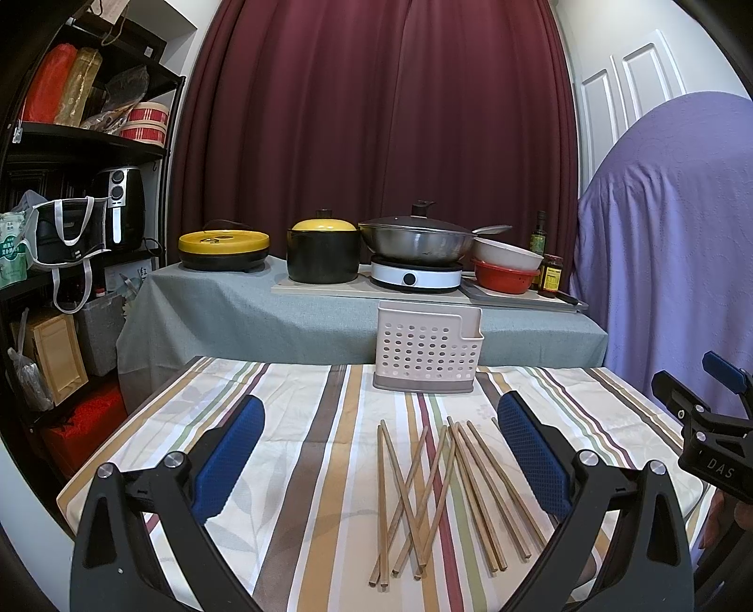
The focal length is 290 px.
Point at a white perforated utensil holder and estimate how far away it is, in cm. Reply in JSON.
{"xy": [427, 345], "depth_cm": 47.3}
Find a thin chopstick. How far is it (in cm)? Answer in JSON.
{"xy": [419, 447], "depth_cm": 35.4}
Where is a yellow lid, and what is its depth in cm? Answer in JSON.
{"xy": [212, 241], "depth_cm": 68.6}
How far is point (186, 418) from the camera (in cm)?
34.5
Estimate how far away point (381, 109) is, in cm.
93.9
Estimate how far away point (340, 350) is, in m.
0.643
